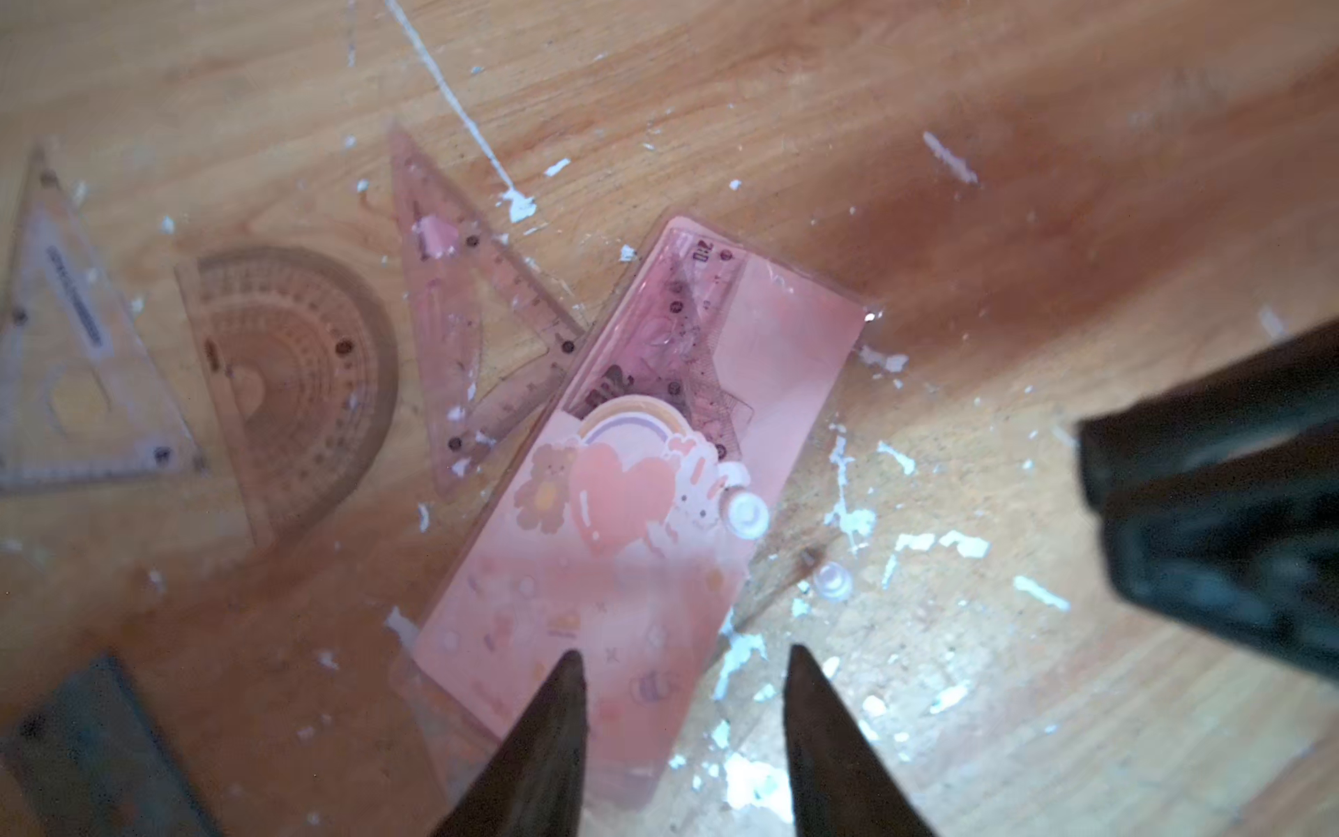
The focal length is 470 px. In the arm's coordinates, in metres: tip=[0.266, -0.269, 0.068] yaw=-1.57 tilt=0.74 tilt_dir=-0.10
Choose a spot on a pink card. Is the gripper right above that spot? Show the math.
Pink card: at (611, 550)
Going straight down, the gripper lands at: (662, 625)
Offset right in the image ~ -0.017 m
Offset up in the image ~ 0.021 m
Image right, in the arm's axes = (cos(yaw), sin(yaw)) = (cos(-1.57), sin(-1.57)) = (0.001, -1.000)
Image up, in the arm's axes = (-sin(yaw), cos(yaw)) = (1.000, 0.001)
Move = offset right * image right + offset up * image up = -0.017 * (0.001, -1.000) + 0.021 * (1.000, 0.001) = (0.021, 0.017) m
New position = tip + move = (0.266, -0.269) + (0.021, 0.017) = (0.287, -0.252) m
Distance to move = sqrt(0.021**2 + 0.017**2) = 0.027 m
Lined up (within 0.02 m)? 0.027 >= 0.02, so no
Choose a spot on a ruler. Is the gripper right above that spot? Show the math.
Ruler: at (457, 259)
Going straight down, the gripper lands at: (662, 625)
Offset right in the image ~ -0.074 m
Offset up in the image ~ 0.115 m
Image right, in the arm's axes = (cos(yaw), sin(yaw)) = (cos(-1.57), sin(-1.57)) = (0.001, -1.000)
Image up, in the arm's axes = (-sin(yaw), cos(yaw)) = (1.000, 0.001)
Move = offset right * image right + offset up * image up = -0.074 * (0.001, -1.000) + 0.115 * (1.000, 0.001) = (0.115, 0.074) m
New position = tip + move = (0.266, -0.269) + (0.115, 0.074) = (0.381, -0.195) m
Distance to move = sqrt(0.115**2 + 0.074**2) = 0.137 m
Lined up (within 0.02 m)? 0.137 >= 0.02, so no
